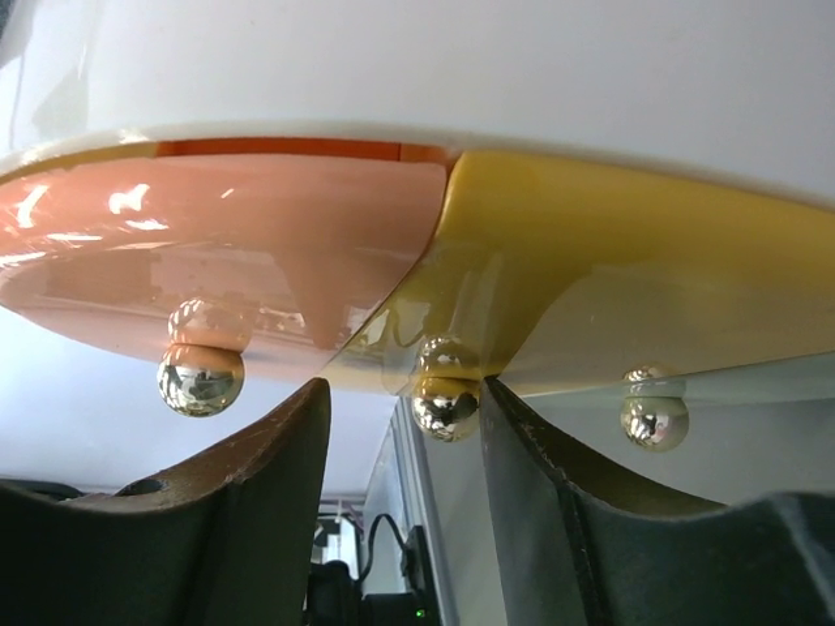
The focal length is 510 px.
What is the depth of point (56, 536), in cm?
3.8
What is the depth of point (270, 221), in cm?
5.9
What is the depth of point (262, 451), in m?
0.09
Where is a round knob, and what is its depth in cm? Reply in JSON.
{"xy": [201, 378], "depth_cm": 13.6}
